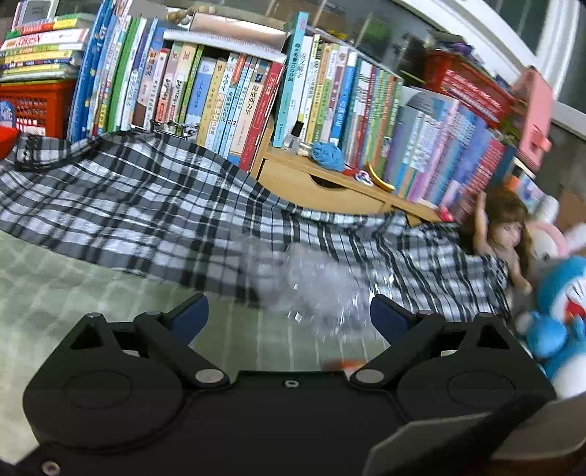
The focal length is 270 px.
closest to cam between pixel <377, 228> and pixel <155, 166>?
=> pixel <155, 166>
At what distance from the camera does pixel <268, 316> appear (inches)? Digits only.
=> 10.7
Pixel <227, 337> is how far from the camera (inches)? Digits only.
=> 9.3
